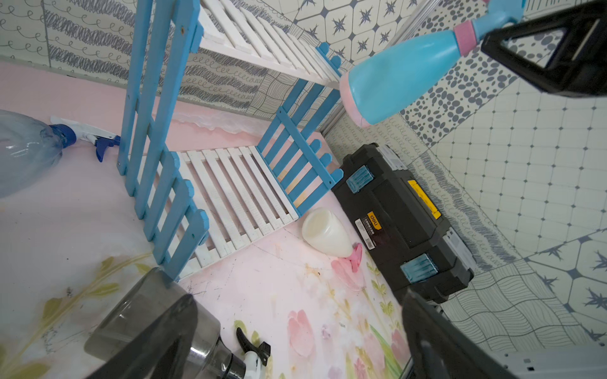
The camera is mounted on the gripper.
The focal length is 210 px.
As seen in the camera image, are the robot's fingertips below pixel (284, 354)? no
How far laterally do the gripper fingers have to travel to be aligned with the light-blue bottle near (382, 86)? right: 11 centimeters
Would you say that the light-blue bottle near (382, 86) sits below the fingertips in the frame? no
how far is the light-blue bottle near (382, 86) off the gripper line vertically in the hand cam up: 7 centimeters
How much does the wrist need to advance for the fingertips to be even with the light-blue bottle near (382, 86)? approximately 23 centimeters
